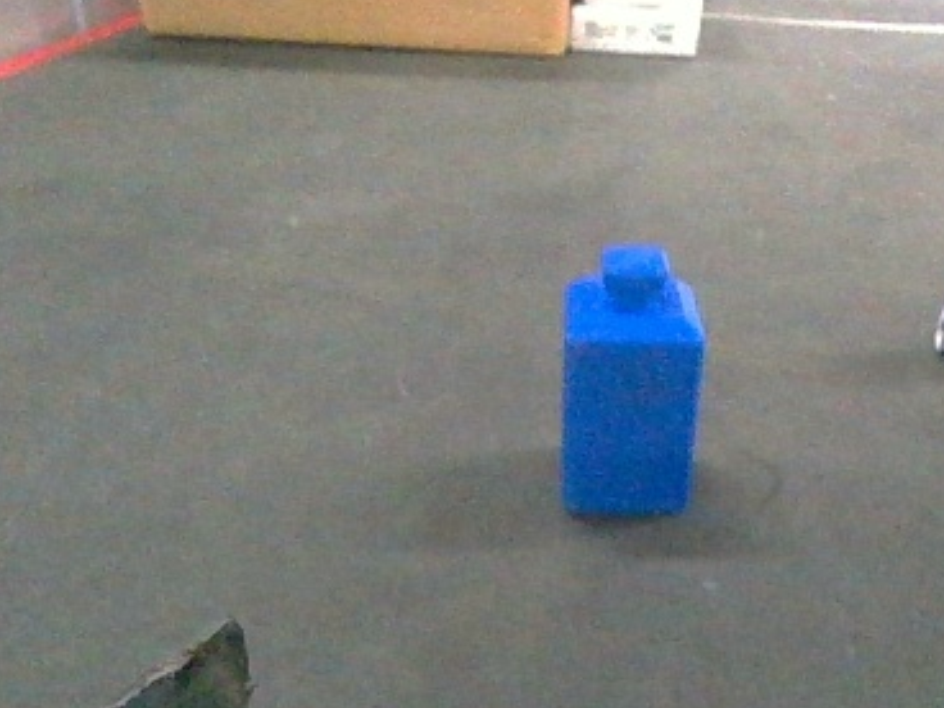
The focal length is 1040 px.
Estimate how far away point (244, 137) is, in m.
0.804
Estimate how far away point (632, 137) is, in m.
0.840
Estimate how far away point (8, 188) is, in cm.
67.9
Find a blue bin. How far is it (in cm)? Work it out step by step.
Position in the image: (632, 337)
Endpoints: (629, 513), (637, 246)
Apparent size = sqrt((637 - 629)^2 + (513 - 246)^2) = 267 px
Physical size: about 9.5 cm
Depth = focal length * physical size / apparent size = 1040 * 9.5 / 267 = 37.0 cm
